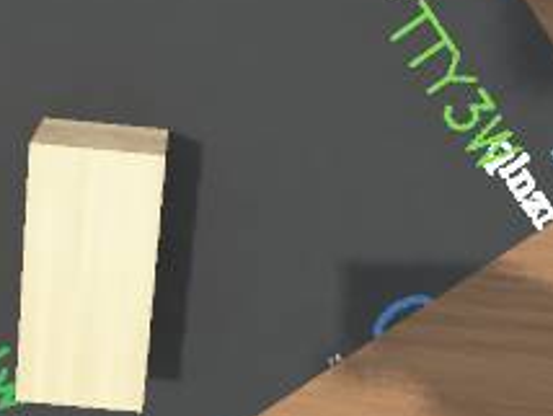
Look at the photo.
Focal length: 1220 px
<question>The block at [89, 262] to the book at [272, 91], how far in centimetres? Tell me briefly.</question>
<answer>Around 5.3 centimeters, point to point.</answer>
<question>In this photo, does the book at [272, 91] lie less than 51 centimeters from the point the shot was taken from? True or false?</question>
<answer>True</answer>
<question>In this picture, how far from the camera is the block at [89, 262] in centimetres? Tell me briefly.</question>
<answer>About 24.3 centimeters.</answer>
